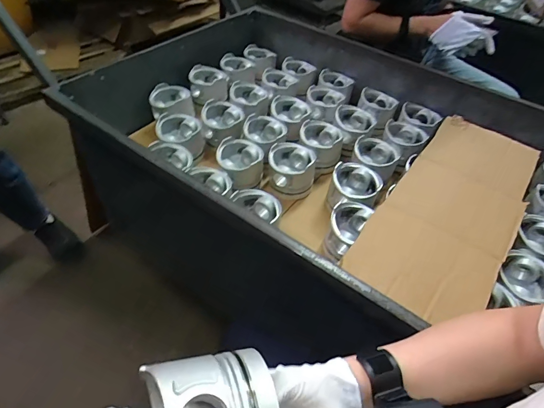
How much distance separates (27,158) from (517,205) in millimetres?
2115

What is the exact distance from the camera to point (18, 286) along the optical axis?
115.9 centimetres

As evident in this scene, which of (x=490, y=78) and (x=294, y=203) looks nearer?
(x=294, y=203)

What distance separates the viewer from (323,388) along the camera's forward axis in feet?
1.109

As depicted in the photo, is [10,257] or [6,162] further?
[10,257]

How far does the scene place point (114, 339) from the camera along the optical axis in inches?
47.42

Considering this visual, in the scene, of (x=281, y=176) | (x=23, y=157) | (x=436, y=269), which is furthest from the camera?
(x=23, y=157)

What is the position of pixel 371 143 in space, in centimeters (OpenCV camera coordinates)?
(24.2, -14.7, 86.9)

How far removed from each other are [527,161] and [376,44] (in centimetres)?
56.1

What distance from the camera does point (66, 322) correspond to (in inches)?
45.36

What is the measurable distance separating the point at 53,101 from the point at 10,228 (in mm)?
692

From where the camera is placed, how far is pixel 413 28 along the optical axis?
1.009m

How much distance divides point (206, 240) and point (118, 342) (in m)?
0.600

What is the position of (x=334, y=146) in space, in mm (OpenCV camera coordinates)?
(149, -137, 852)

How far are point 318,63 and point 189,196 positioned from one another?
30.42 inches

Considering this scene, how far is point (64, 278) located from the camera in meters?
1.217

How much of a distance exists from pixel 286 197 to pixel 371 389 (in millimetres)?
510

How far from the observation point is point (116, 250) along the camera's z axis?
1372 millimetres

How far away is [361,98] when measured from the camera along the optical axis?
101.5 centimetres

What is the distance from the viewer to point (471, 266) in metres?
0.627

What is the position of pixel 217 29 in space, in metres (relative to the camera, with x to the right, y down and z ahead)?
(-0.162, -0.524, 1.066)

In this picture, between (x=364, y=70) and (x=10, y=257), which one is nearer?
(x=364, y=70)

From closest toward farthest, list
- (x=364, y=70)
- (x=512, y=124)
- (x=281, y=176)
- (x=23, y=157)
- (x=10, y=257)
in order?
(x=281, y=176) → (x=512, y=124) → (x=364, y=70) → (x=10, y=257) → (x=23, y=157)
